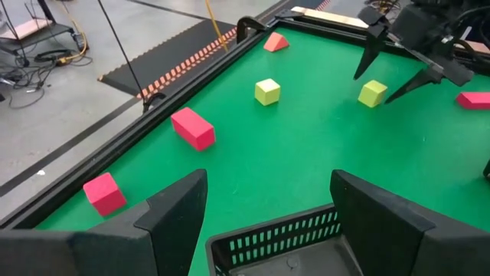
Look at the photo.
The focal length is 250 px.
<question>If the pink block near [102, 192] were stacked directly on top of the red block near [193, 127], which way would the pink block near [102, 192] have to shift sideways in the image: right or left?</question>
<answer>right</answer>
<question>If fog creeps into the image from the bottom edge, which of the red block near [193, 127] or the pink block near [102, 192] is swallowed first?</question>
<answer>the pink block</answer>
<question>On which side of the pink block near [102, 192], left or right as the camera sees it, should a brace go so it doesn't tip when the gripper pushes it sideways?</question>
<answer>left</answer>
